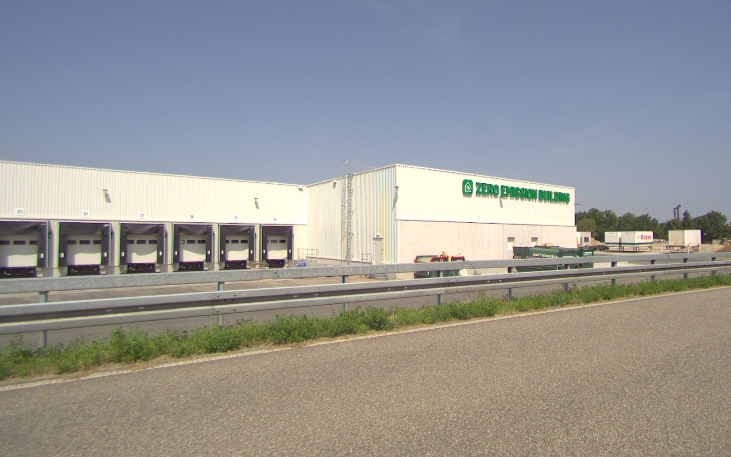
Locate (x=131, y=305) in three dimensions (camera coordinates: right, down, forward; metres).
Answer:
(-10.22, 3.22, 17.98)

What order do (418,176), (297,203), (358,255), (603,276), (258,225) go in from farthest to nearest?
(297,203), (258,225), (358,255), (418,176), (603,276)

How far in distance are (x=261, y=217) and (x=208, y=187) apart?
5.84m

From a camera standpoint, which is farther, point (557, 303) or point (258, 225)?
point (258, 225)

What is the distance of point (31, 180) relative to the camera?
31581 millimetres

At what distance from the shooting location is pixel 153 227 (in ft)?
117

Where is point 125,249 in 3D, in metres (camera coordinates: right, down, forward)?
(-20.46, 1.68, 35.10)

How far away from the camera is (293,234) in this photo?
1704 inches

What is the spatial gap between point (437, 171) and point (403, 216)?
17.1 feet

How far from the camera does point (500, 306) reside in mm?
7489

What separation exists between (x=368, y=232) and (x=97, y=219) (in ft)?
72.0

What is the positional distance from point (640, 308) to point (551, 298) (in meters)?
1.53

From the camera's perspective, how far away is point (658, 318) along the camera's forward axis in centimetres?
659

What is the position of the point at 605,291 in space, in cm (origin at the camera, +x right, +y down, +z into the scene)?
(540, 136, 898)

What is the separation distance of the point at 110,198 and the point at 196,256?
842 cm

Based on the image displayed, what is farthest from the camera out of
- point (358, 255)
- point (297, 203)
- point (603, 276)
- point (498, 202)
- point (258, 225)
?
point (297, 203)

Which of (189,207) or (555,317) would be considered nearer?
(555,317)

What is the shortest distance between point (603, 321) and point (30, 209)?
127ft

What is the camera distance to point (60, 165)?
32.6 meters

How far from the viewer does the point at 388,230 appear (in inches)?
1233

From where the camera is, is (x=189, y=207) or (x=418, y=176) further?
(x=189, y=207)

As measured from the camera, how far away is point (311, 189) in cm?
4280

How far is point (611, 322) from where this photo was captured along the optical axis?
20.6ft
